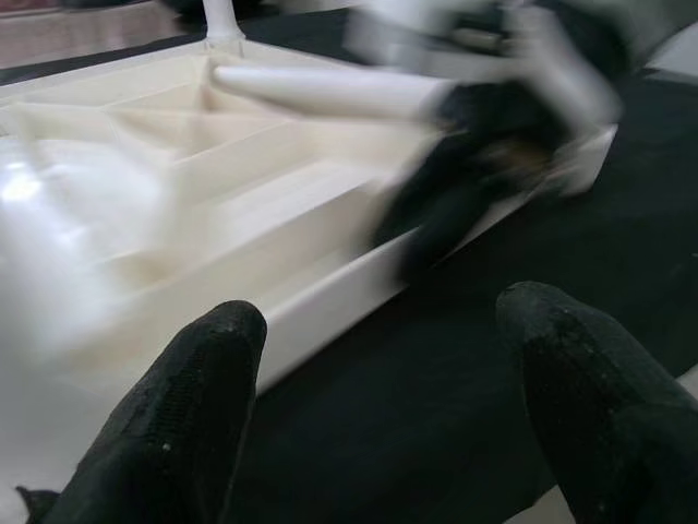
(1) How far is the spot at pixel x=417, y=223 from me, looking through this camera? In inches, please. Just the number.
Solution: 7.5
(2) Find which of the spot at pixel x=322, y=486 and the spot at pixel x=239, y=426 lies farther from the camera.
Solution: spot at pixel x=322, y=486
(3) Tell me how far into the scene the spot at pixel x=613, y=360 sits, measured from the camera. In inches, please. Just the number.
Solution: 2.6
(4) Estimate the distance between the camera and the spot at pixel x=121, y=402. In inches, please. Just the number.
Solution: 2.5
